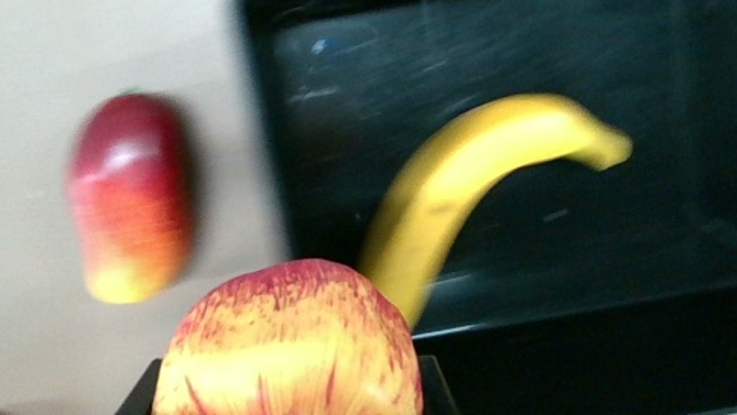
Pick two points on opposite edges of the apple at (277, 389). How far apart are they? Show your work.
Actual size: about 5.7 cm
Opposite edges: (155, 389), (420, 389)
Size in pixels = 420 - 155 = 265 px
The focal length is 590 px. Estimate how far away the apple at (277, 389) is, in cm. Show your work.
Depth = focal length * actual size / size in pixels = 590 * 5.7 / 265 = 12.7 cm
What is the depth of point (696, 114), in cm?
35.0
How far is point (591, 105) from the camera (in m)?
0.348
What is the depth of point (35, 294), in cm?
37.3
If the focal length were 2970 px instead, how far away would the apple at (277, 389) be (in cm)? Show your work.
Depth = focal length * actual size / size in pixels = 2970 * 5.7 / 265 = 63.9 cm
